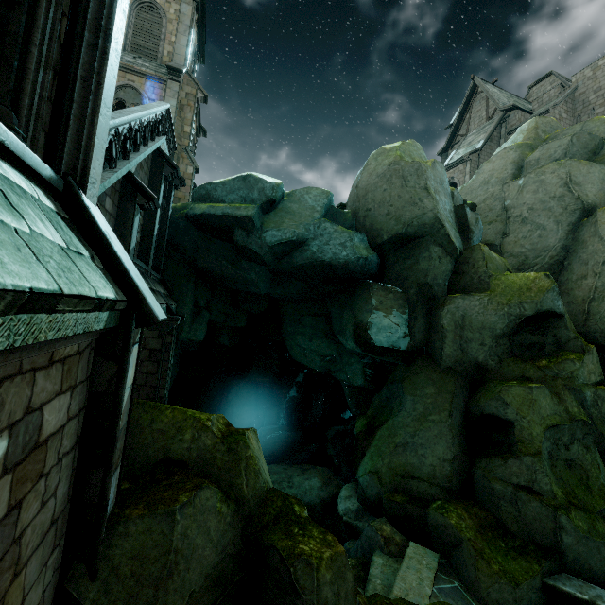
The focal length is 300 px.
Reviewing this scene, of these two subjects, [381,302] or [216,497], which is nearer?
[216,497]

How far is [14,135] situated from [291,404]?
2583 centimetres

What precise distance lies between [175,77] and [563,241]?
22110 mm

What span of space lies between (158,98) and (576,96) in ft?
105

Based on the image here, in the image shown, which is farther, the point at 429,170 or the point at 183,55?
the point at 183,55

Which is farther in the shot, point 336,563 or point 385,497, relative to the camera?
point 385,497

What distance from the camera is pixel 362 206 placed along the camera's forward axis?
1330cm

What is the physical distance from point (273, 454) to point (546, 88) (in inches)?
1818

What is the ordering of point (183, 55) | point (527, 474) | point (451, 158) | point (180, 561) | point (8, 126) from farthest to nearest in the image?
1. point (451, 158)
2. point (183, 55)
3. point (527, 474)
4. point (180, 561)
5. point (8, 126)

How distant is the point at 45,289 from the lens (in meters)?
1.70

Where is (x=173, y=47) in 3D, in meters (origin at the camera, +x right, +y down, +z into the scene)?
(-8.00, -15.80, 18.77)

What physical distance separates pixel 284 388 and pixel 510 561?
19.6 meters

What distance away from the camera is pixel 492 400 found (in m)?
9.94

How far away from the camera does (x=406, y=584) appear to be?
749cm

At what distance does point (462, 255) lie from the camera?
1329 cm

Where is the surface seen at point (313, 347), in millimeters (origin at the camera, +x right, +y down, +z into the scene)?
(629, 2598, 17500)

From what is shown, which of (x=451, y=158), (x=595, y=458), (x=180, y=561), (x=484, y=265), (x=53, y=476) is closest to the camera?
(x=53, y=476)

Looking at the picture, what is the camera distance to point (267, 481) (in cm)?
537

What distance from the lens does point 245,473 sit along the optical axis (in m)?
4.97

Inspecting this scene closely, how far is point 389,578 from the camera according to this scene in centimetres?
791

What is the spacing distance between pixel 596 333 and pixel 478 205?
8.82m

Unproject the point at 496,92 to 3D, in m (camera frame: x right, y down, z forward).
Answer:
(19.36, -20.96, 30.14)

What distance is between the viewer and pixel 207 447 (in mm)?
4918
